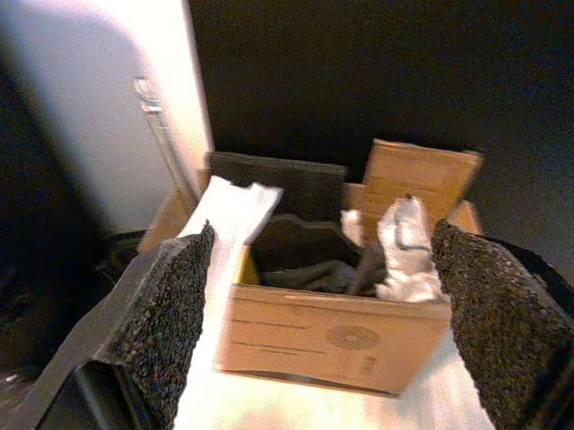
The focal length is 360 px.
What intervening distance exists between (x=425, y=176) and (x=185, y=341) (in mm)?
581

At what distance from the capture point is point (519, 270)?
7.3 cm

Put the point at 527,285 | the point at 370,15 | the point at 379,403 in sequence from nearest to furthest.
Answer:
1. the point at 527,285
2. the point at 370,15
3. the point at 379,403

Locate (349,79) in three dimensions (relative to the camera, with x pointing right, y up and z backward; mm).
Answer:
(91, 193, -533)

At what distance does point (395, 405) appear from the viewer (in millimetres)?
819

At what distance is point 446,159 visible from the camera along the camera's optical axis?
57.2 cm

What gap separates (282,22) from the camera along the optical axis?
49.3 cm

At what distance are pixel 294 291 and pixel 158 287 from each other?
0.46 metres

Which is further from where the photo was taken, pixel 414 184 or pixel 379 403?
pixel 379 403

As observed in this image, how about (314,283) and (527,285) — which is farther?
(314,283)

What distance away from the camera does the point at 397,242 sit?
59.5cm

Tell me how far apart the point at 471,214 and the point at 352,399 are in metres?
0.51

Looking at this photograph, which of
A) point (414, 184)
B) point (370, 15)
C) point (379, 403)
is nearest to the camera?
point (370, 15)

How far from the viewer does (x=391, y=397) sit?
2.716 ft

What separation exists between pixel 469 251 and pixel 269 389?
2.801 ft

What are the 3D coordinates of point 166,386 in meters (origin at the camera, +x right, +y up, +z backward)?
(-0.024, -0.035, -0.072)

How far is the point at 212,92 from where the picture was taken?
1.935 feet

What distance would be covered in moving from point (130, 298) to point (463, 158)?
0.59m

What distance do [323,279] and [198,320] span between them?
0.56 metres

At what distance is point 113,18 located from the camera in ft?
2.23

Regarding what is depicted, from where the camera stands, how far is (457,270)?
9.3 cm

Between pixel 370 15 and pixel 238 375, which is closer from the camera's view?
pixel 370 15

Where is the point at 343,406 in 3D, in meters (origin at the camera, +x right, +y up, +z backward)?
(0.126, -0.438, -0.814)
